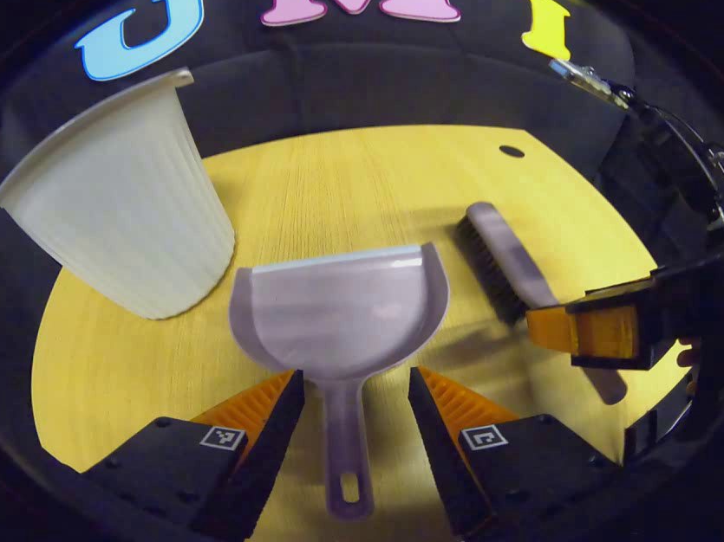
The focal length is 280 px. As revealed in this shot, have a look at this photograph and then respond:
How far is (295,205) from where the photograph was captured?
0.30 metres

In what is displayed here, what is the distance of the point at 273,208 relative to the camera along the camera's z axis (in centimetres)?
29.9

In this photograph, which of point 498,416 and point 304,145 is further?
point 304,145

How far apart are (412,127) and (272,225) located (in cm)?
33.6

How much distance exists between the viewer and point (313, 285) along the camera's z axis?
224 millimetres

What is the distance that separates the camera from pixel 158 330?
20.0cm

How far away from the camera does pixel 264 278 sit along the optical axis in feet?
0.75

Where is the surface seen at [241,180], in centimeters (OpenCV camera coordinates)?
(-16.7, -14.6, 34.4)

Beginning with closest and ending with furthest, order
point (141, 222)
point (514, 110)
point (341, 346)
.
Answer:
point (141, 222) < point (341, 346) < point (514, 110)

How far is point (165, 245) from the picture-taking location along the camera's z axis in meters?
0.16

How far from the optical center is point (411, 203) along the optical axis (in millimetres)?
295

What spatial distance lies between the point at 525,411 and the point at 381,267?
176 mm

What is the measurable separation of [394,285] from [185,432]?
18.6 cm

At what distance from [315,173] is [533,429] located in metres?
0.37

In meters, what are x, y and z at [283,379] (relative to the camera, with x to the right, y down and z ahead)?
(-0.039, 0.063, 0.127)

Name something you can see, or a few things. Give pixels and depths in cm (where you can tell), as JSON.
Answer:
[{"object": "small broom", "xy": [499, 261]}, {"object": "yellow wooden desktop", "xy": [336, 177], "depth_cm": 33.4}, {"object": "dustpan", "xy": [341, 312], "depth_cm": 21.1}, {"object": "garbage bin", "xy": [118, 203]}]

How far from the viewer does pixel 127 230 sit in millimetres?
129

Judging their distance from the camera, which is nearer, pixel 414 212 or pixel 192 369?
pixel 192 369
